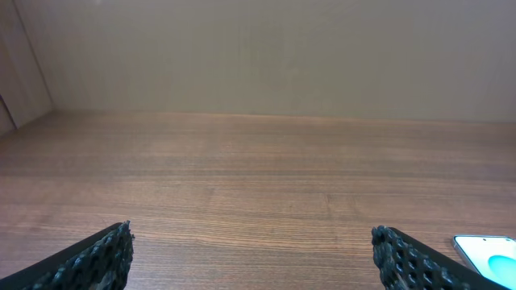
from the fingertips, is the phone under 60 centimetres away
Reply YES or NO.
YES
